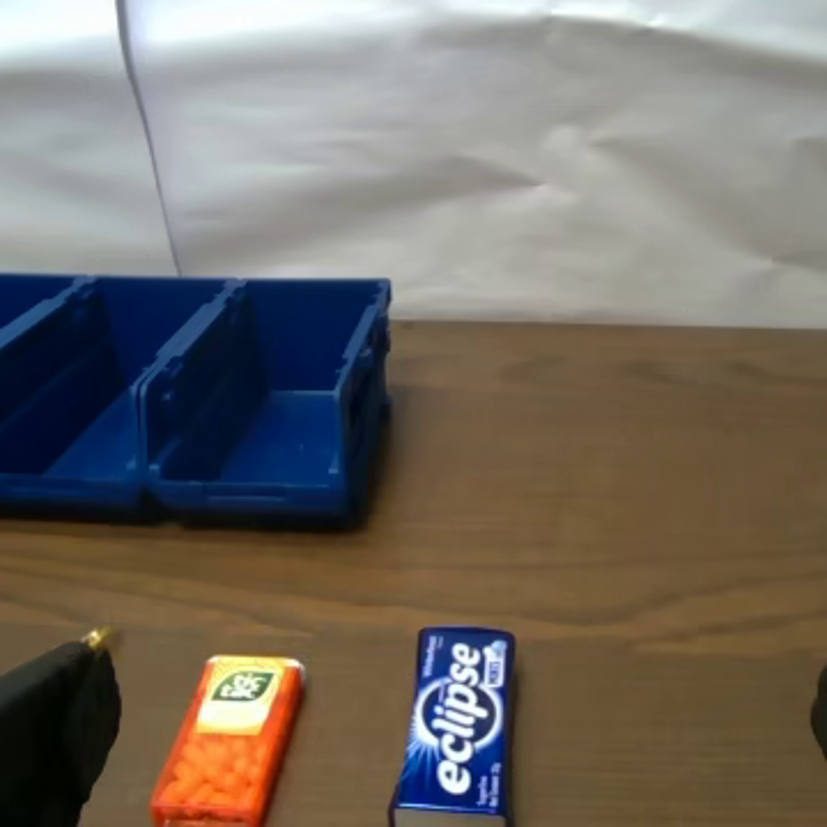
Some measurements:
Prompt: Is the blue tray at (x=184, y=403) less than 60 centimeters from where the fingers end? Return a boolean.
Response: True

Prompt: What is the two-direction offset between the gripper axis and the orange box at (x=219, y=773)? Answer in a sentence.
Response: The gripper should go 8.7 centimeters left and 15.0 centimeters down.

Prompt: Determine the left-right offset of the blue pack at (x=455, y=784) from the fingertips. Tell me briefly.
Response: About 0.7 centimeters left.

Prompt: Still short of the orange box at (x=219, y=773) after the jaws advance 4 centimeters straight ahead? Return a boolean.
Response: True

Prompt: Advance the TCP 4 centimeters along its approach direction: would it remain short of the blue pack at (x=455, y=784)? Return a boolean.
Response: True

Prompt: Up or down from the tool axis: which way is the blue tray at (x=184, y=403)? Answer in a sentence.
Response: To aim directly at the blue tray at (x=184, y=403), the end effector must shift, in its own frame, down.

